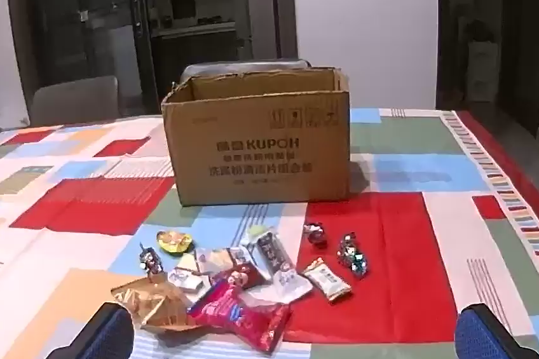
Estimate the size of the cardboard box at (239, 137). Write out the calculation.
Real size ≈ 22.9 cm
Opposite edges: (167, 141), (349, 132)
Size in the image = √((349 - 167)² + (141 - 132)²) = 182 px
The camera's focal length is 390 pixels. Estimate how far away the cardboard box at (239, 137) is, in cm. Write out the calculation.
Distance from the camera = focal length × real size / size in the image = 390 × 22.9 / 182 = 49.1 cm
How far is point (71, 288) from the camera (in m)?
0.381
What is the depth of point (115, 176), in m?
0.642
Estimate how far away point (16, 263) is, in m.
0.421
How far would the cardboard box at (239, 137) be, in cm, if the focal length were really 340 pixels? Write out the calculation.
Distance from the camera = focal length × real size / size in the image = 340 × 22.9 / 182 = 42.8 cm
